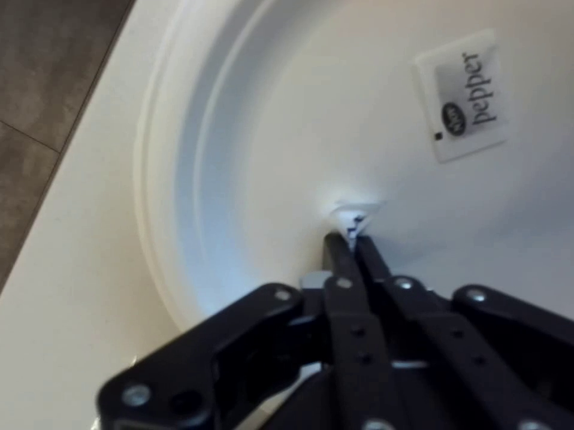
(1) Looking at the flat white pepper packet at column 471, row 97, how wide is it in centimetres? Tell me briefly.
Solution: Just about 2.6 centimeters.
(2) Length of the flat white pepper packet at column 471, row 97 in centimetres? Tell me briefly.
Solution: I'd guess 3.9 centimeters.
(3) Please tell me the depth of the flat white pepper packet at column 471, row 97 as seen from the camera. Measure in centimetres. Tell me briefly.
Solution: It's about 15.0 centimeters away.
(4) How far is the white plate at column 282, row 142 located from the flat white pepper packet at column 471, row 97 in centimetres? Tell me briefly.
Solution: 6.6 centimeters
